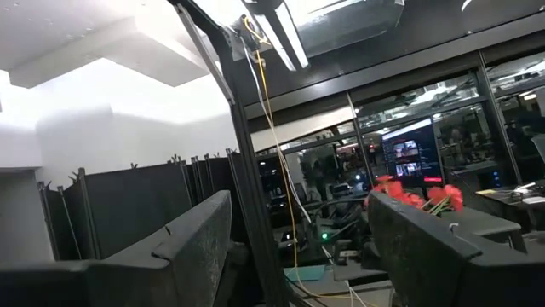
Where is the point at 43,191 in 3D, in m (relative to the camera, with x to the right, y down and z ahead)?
(-1.926, 0.314, 2.236)

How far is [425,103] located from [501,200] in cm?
167.0

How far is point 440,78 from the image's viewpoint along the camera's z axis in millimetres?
3361

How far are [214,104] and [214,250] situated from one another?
3.689 meters

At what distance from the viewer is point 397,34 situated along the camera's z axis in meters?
3.342

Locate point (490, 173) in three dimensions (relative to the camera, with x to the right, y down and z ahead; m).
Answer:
(2.620, 0.250, 3.350)

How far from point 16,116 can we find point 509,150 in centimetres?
548.0

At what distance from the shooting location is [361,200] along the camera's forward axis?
0.682 metres

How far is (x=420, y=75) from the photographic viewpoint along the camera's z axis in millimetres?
3349

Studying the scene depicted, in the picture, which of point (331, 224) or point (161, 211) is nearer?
point (331, 224)

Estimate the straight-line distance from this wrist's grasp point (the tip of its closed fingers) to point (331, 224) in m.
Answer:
0.589

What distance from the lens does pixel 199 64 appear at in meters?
3.445

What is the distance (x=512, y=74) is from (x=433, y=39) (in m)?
1.015

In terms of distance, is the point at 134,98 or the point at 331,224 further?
the point at 134,98

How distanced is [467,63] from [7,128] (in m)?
5.090

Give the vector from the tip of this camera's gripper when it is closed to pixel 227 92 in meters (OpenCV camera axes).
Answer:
(-0.162, -0.201, 0.722)

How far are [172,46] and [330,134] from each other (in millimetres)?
2171

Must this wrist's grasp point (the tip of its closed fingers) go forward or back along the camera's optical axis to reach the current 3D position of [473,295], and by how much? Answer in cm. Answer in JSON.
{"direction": "back", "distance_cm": 5.3}

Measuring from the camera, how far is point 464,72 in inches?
131.47

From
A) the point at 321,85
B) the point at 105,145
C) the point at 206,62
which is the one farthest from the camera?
the point at 321,85

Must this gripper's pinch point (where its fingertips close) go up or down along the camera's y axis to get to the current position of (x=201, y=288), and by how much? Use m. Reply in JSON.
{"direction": "down", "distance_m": 0.018}

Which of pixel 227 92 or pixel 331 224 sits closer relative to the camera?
pixel 331 224

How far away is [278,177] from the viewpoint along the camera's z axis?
144.23 inches

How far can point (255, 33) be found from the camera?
3.133 m

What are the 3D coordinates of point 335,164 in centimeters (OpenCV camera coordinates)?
(76.1, 14.3, 361.6)

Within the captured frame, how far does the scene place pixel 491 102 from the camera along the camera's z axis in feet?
10.712

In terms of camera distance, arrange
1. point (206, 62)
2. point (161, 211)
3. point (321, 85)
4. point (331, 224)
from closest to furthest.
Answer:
1. point (331, 224)
2. point (206, 62)
3. point (161, 211)
4. point (321, 85)
